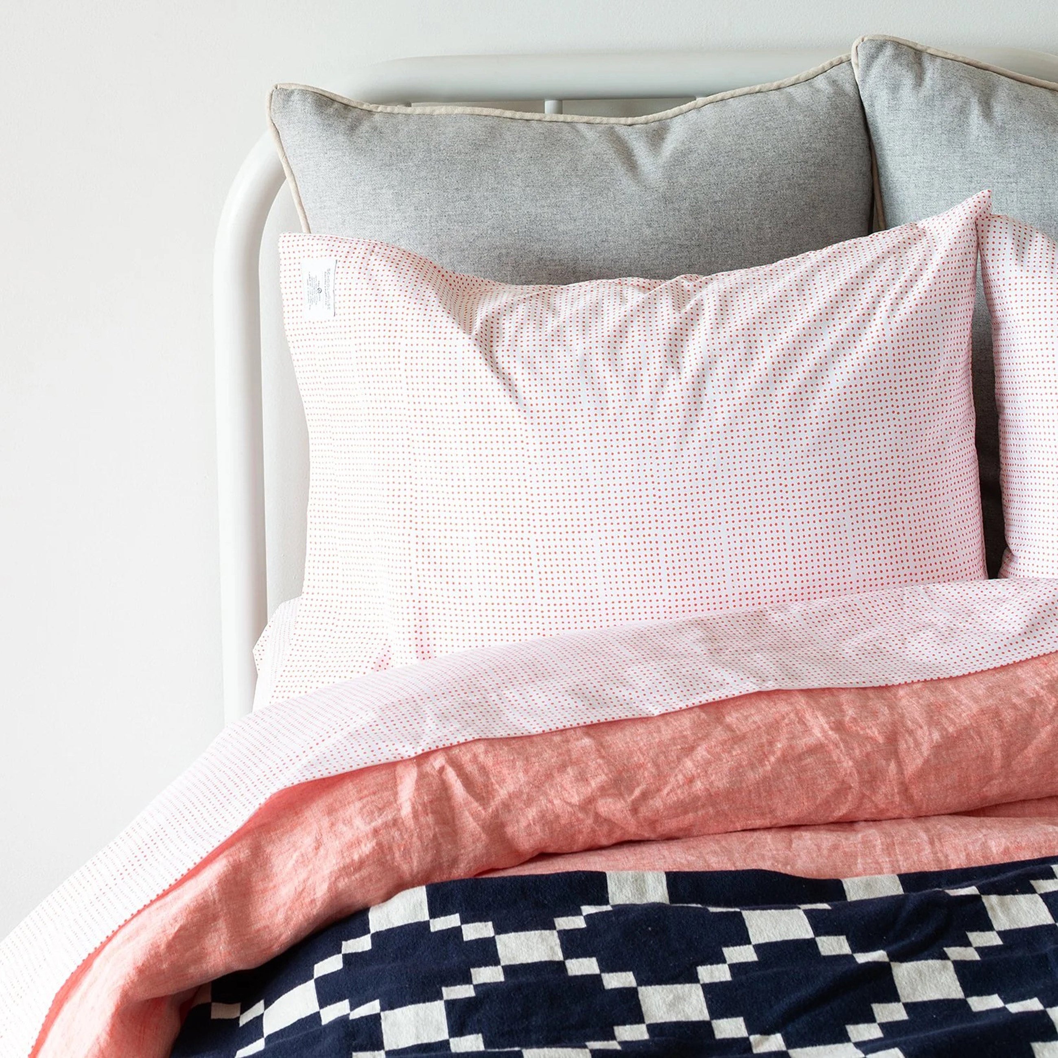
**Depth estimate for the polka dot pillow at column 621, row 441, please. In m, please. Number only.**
1.79

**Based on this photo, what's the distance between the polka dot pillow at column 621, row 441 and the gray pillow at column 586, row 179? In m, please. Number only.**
0.39

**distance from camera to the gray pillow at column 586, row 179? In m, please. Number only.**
2.03

